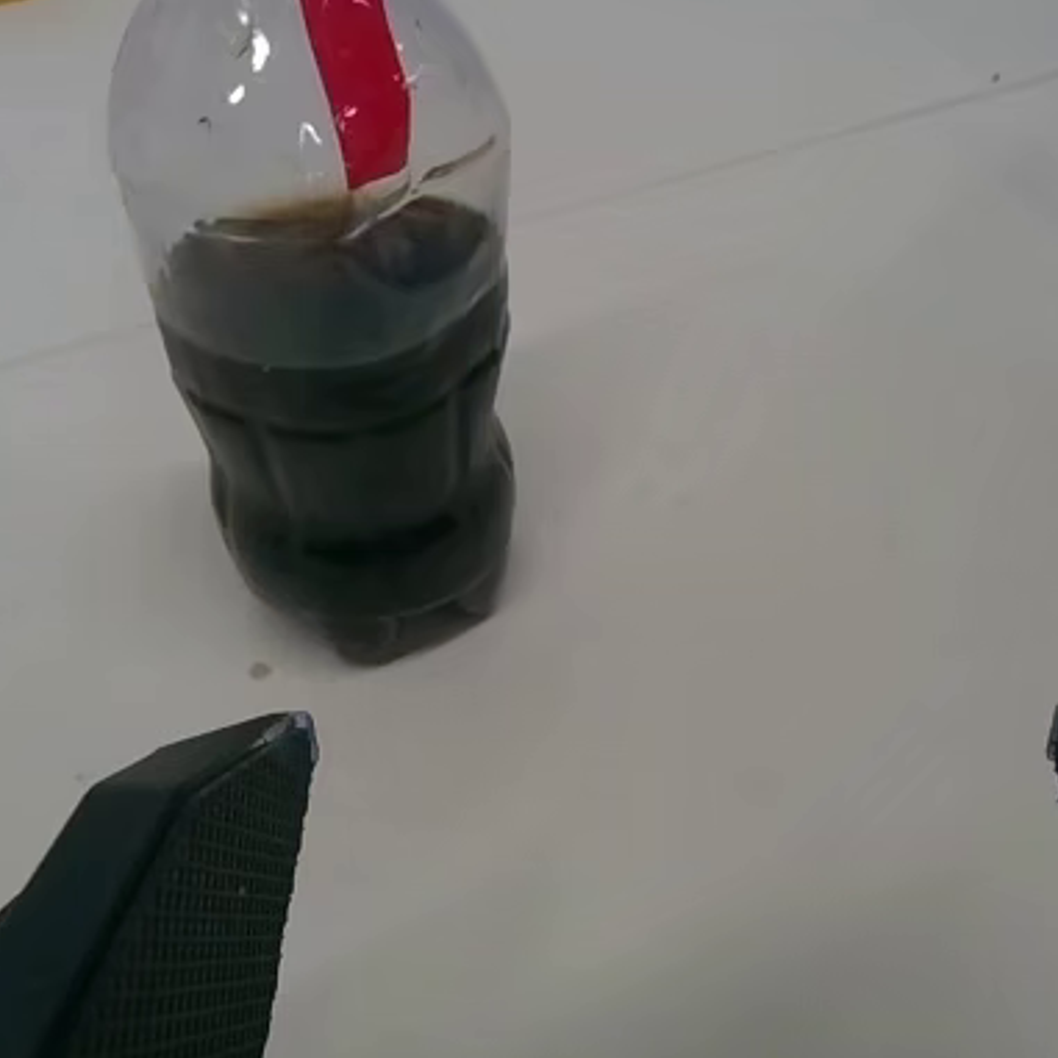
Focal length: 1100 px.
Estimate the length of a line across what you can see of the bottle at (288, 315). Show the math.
Actual size ≈ 5.9 cm
Opposite edges: (156, 318), (506, 312)
Apparent size = √((506 - 156)² + (318 - 312)²) = 350 px
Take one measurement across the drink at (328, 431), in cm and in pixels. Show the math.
Actual size ≈ 5.3 cm
Opposite edges: (206, 440), (494, 420)
Apparent size = √((494 - 206)² + (440 - 420)²) = 289 px
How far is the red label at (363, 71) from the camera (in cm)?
14.9
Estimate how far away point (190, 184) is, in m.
0.161
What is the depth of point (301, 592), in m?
0.215
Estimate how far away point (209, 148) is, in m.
0.159
